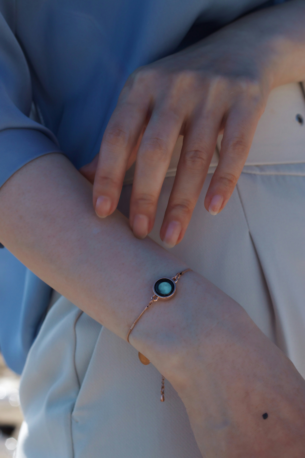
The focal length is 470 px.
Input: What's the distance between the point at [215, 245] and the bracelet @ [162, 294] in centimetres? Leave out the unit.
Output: 7.5
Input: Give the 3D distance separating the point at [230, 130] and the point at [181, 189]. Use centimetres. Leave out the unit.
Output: 4.9
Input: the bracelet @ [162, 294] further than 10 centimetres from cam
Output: Yep.
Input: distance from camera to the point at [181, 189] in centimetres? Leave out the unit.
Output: 29.6
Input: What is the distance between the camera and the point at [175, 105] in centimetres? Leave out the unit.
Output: 30.3
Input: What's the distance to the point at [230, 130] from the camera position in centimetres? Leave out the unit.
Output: 29.8
